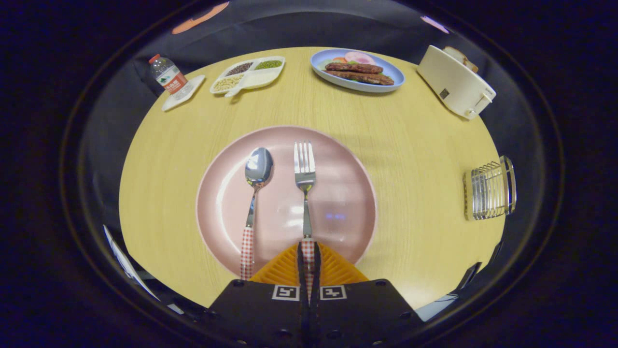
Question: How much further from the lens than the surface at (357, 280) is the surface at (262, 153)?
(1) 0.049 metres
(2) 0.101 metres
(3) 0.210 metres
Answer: (2) 0.101 metres

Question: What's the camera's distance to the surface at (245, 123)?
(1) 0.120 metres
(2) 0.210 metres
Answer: (2) 0.210 metres

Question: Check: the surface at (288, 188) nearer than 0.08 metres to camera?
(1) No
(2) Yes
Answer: (1) No

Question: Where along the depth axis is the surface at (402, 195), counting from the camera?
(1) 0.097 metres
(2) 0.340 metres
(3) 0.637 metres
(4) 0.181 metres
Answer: (4) 0.181 metres

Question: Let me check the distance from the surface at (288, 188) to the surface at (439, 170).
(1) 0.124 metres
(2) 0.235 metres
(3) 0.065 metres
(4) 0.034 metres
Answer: (2) 0.235 metres

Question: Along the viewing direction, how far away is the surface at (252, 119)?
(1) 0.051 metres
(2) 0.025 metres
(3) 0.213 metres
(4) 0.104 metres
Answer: (3) 0.213 metres

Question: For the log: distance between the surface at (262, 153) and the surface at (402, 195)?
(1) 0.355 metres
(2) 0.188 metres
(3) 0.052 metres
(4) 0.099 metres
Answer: (2) 0.188 metres

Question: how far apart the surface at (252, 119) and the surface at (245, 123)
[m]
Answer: 0.015 metres.

